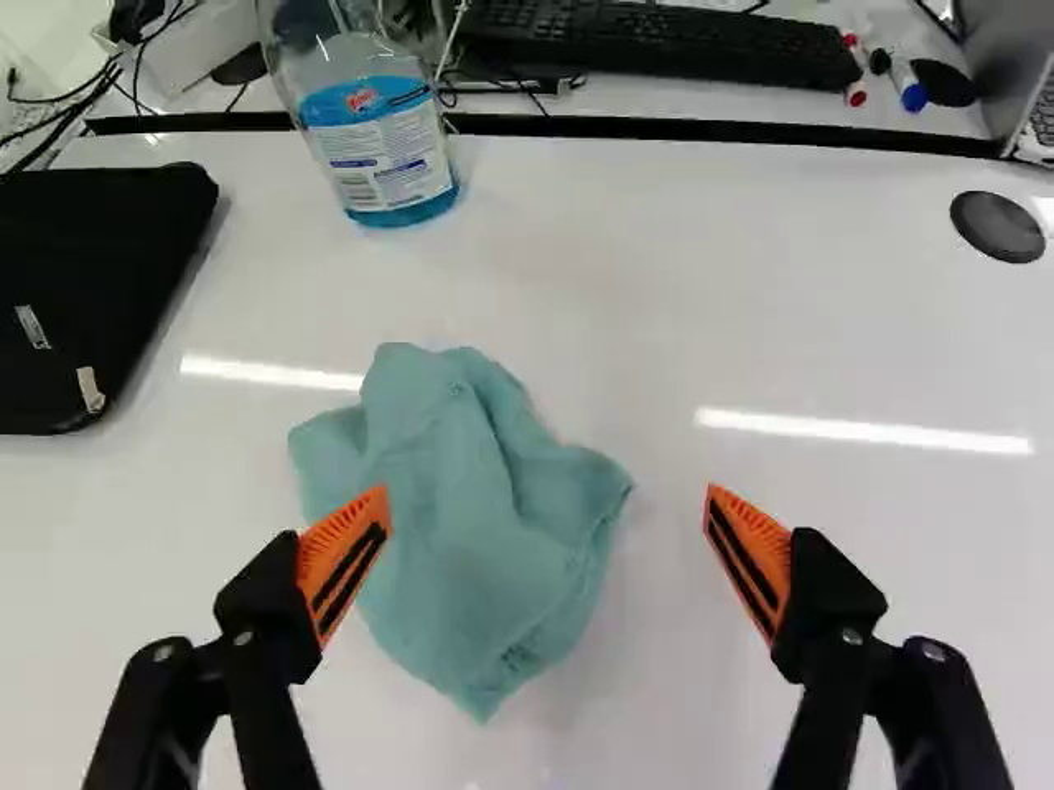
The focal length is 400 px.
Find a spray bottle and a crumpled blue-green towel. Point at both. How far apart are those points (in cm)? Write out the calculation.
Spray bottle: pixel (387, 139), depth ≈ 29.9 cm
Crumpled blue-green towel: pixel (470, 545), depth ≈ 21.0 cm
Gap in the image plane ≈ 29.1 cm
Depth gap = 29.9 - 21.0 = 8.9 cm
Total distance = sqrt(gap in the image plane^2 + depth gap^2) = sqrt(29.1^2 + 8.9^2) = 30.4 cm
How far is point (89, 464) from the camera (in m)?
0.271
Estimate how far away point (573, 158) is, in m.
0.400
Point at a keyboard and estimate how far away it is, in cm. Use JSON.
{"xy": [659, 40], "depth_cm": 42.1}
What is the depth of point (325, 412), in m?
0.275
